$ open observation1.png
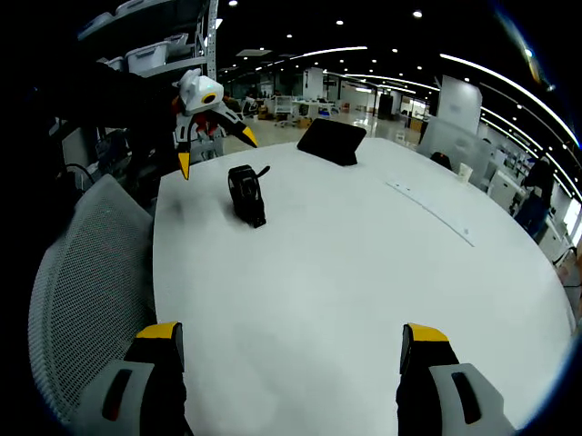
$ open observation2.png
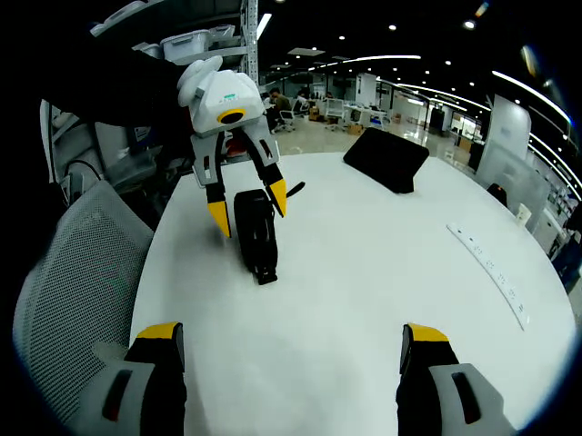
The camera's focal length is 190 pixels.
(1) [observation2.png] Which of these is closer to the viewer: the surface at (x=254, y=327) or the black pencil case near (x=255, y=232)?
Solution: The surface at (x=254, y=327), it seems.
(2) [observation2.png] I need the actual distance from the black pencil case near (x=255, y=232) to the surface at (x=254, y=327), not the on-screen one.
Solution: I'd say 10.7 centimeters.
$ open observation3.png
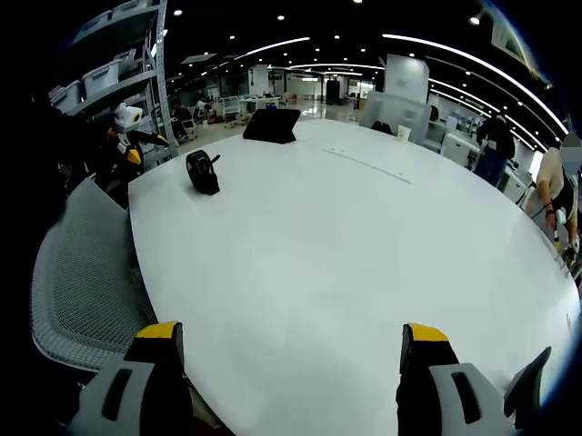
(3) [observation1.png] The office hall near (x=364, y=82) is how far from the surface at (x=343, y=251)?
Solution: My estimate is 671.3 centimeters.
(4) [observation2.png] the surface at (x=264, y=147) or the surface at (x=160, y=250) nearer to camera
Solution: The nearer one is the surface at (x=264, y=147).
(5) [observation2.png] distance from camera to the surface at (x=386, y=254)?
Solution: Estimated at 25.5 centimeters.
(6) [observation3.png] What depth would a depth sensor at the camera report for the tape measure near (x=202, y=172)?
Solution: Roughly 36.8 centimeters.
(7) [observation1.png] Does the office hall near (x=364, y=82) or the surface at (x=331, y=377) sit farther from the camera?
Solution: It would be the office hall near (x=364, y=82).
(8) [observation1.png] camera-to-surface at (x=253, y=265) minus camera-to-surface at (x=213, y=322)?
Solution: Estimated 6.5 centimeters.
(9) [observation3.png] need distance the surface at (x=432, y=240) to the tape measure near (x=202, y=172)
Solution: It's about 47.0 centimeters.
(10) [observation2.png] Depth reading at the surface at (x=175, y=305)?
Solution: That's 19.3 centimeters.
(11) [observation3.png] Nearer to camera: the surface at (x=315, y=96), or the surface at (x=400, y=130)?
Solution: The surface at (x=400, y=130), by the look of it.
